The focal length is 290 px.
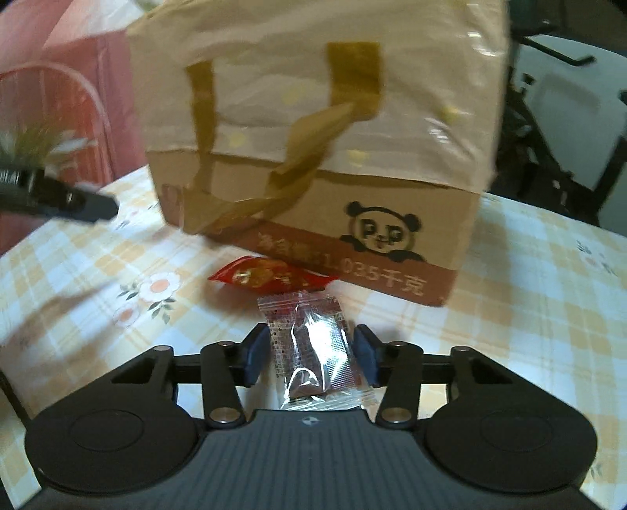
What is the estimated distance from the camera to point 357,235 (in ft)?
0.597

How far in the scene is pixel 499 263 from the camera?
8.64 inches

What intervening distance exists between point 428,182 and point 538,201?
43.19 inches

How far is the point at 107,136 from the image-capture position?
1.446 ft

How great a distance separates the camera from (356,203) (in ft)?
0.552

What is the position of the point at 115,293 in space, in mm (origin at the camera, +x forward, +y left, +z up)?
(210, 169, -29)

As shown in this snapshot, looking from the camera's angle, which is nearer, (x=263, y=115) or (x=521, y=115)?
(x=263, y=115)

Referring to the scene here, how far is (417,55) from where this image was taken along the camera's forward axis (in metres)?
0.104

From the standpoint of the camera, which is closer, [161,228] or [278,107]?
[278,107]

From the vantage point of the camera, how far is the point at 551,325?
0.517 feet

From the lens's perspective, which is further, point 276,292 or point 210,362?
point 276,292

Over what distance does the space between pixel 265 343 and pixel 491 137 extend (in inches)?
5.56

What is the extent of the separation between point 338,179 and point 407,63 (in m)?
0.077

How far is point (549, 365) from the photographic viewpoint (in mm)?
133

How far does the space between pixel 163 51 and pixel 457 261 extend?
0.259 m

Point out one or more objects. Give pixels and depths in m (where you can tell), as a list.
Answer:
- checked tablecloth [529, 314]: 0.169 m
- cardboard box [314, 130]: 0.124 m
- clear-wrapped snack [314, 345]

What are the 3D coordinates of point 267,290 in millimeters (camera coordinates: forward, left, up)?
(195, 30, -20)

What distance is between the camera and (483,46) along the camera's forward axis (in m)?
0.086
